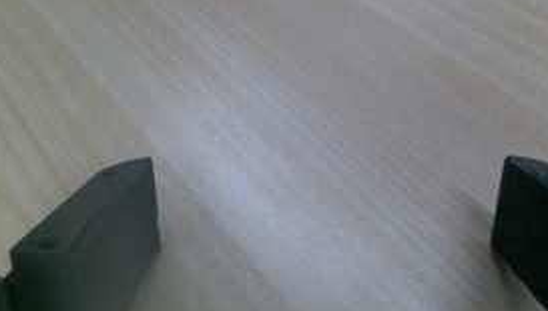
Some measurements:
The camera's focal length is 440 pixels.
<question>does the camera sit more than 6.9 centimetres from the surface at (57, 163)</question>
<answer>yes</answer>
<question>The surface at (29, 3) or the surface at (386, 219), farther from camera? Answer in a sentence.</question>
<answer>The surface at (29, 3), it's more distant.</answer>
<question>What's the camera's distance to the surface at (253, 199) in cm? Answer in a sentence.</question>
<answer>It's about 10.9 centimetres away.</answer>
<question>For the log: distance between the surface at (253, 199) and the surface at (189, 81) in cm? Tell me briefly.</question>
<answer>Close to 4.2 centimetres.</answer>
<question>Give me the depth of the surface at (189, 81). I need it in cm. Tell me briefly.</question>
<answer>Roughly 12.7 centimetres from the viewpoint.</answer>
